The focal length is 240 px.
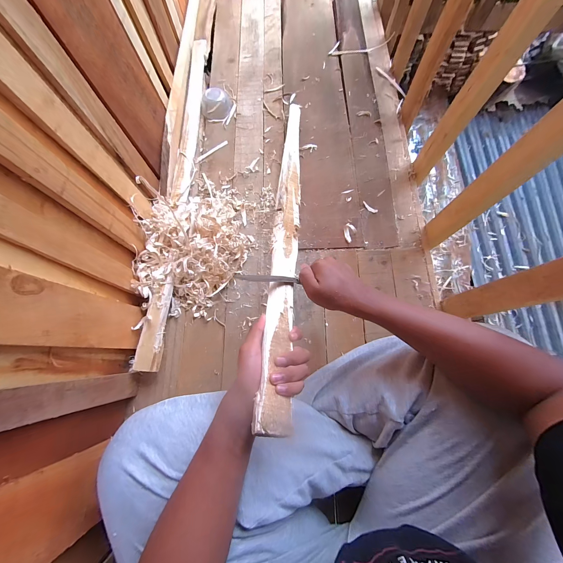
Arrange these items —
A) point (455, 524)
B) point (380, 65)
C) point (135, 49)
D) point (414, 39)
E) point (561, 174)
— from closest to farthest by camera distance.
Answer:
point (455, 524) → point (135, 49) → point (414, 39) → point (380, 65) → point (561, 174)

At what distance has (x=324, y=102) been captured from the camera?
751 millimetres

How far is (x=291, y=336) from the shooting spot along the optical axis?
0.344 metres

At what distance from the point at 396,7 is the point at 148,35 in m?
0.758

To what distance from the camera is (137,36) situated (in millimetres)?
585

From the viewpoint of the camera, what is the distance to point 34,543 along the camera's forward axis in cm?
30.3

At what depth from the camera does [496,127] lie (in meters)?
1.231

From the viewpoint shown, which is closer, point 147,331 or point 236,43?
point 147,331

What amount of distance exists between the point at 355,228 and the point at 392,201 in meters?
0.133

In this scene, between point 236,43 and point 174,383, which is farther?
point 236,43

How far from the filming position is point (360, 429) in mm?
408

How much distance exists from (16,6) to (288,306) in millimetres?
545

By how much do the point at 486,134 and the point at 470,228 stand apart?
1.768 feet

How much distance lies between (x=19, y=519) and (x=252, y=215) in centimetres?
62.5

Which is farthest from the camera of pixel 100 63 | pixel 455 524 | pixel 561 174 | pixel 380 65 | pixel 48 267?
pixel 561 174

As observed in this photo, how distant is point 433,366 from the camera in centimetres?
34.9

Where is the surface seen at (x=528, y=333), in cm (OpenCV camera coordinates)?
(112.1, 23.4, 110.7)

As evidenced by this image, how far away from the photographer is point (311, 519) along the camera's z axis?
1.297 ft

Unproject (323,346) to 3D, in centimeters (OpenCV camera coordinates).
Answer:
(9.6, 14.8, 55.4)

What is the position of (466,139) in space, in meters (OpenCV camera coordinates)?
(0.904, -0.690, 1.189)

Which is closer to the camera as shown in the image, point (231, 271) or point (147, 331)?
point (147, 331)

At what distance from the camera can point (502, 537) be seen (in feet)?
0.925

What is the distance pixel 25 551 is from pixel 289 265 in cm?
49.3
